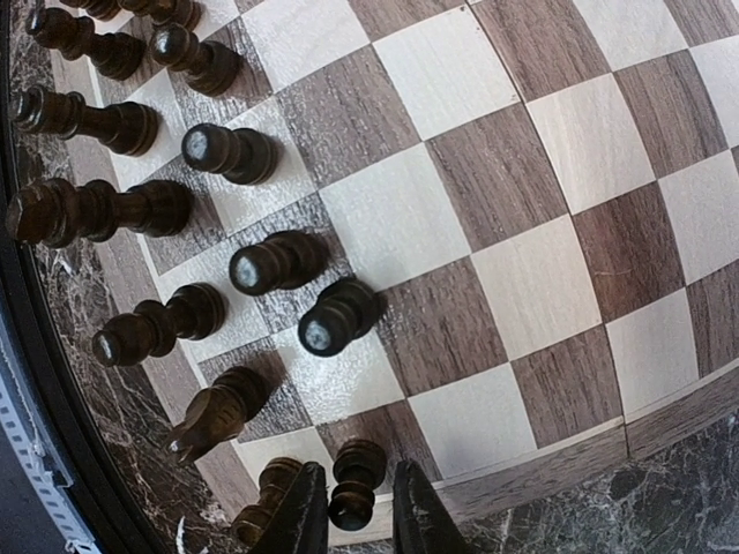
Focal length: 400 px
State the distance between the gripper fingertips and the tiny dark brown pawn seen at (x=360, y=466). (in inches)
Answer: 0.3in.
